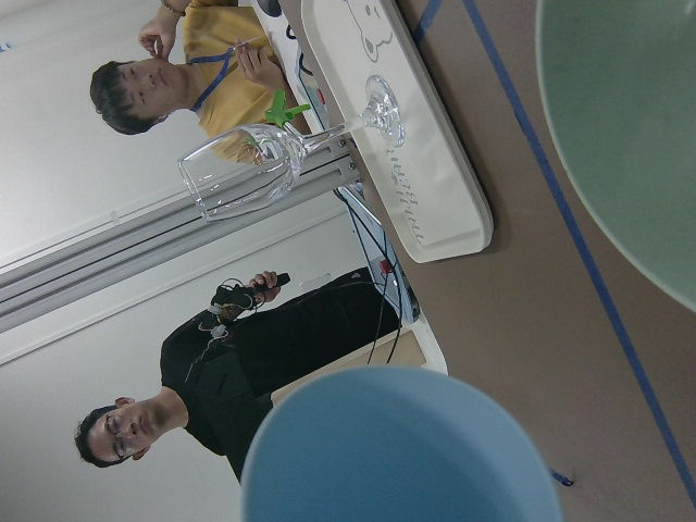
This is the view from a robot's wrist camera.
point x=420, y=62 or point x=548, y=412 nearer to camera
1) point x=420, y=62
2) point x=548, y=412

1

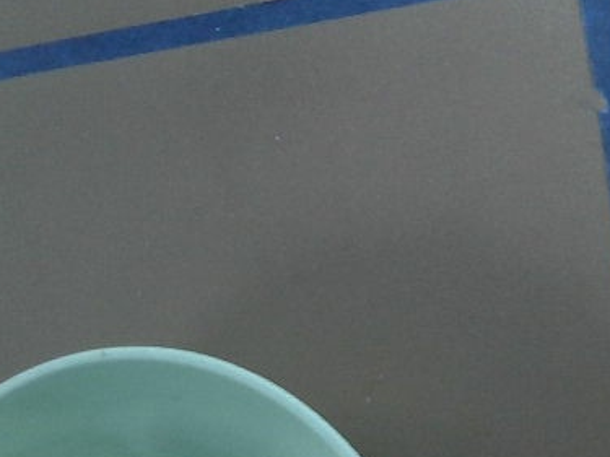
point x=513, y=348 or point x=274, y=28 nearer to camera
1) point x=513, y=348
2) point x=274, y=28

1

